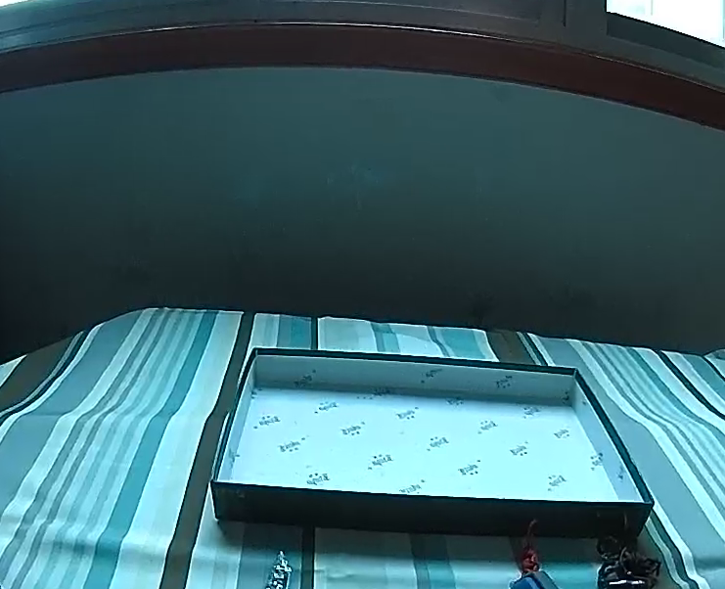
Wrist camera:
### Report the depth value at the surface at <306, 52>. Reply in plain English.
The distance between the lens and the surface at <306, 52> is 0.867 m.

### What's the range from the camera to the surface at <665, 264>? Reply in plain English.
The estimated depth of the surface at <665, 264> from the camera is 1.008 m.

### What's the depth of the surface at <85, 524> in this frame? Reply in plain English.
The surface at <85, 524> appears at a camera distance of 0.374 m.

### distance from camera to the surface at <436, 135>? Reply in plain English.
From the lens, the surface at <436, 135> is about 0.925 m away.

### Give me the depth of the surface at <584, 548>. Reply in plain English.
The range from the camera to the surface at <584, 548> is 0.397 m.

### What's the camera's distance to the surface at <191, 150>? Reply in plain English.
The distance from the camera to the surface at <191, 150> is 0.913 m.

